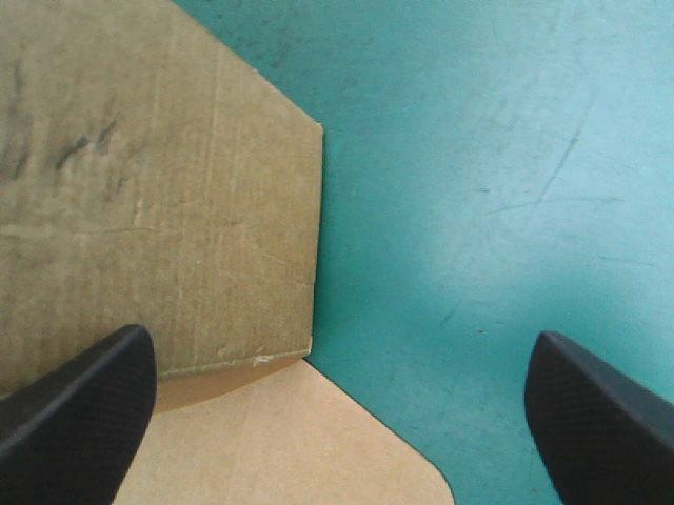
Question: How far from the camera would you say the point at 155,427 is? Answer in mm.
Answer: Approximately 262 millimetres.

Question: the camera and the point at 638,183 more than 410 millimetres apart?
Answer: Nope

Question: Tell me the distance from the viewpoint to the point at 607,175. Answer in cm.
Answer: Depth: 19.2 centimetres.

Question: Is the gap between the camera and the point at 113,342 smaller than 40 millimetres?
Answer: Nope

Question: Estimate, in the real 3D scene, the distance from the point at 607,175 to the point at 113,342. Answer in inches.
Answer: Looks like 6.8 inches.

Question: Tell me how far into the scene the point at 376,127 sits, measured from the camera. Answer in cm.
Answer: Close to 22.9 centimetres.

